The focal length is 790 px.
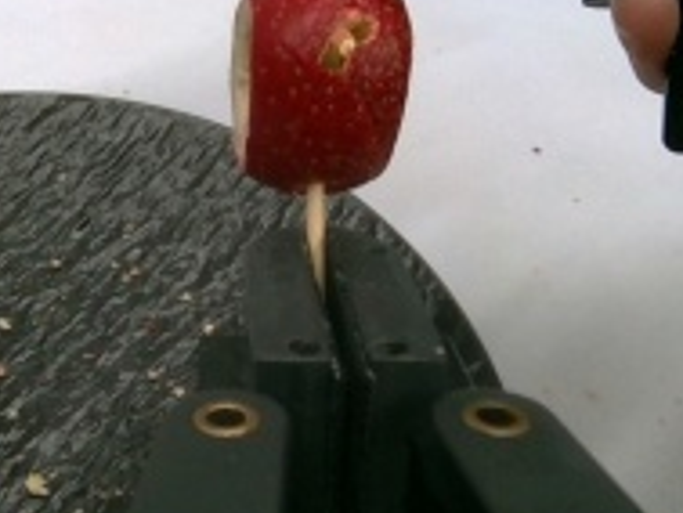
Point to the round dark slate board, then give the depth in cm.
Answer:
(66,225), 20.2 cm

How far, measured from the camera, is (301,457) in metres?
0.08

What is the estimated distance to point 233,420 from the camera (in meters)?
0.07

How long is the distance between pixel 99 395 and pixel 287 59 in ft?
0.38

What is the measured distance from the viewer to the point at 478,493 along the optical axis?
0.06m

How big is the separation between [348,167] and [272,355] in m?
0.03

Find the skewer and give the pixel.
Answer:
[312, 229]

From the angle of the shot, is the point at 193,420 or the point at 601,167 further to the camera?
the point at 601,167

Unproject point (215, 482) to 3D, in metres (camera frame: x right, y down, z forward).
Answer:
(-0.010, 0.018, 0.063)

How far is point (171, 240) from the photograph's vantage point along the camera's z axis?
8.20 inches

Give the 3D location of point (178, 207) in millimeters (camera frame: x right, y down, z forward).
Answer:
(-46, -14, 215)

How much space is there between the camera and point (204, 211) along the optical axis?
216mm

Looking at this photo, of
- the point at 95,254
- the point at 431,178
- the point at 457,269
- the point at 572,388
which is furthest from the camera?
the point at 431,178

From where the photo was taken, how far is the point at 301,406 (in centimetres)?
7.9

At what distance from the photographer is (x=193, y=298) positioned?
200 mm

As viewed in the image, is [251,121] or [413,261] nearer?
[251,121]

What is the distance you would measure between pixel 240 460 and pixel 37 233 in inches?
5.98

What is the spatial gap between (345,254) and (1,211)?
0.14 meters

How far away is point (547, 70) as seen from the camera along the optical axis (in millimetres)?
346
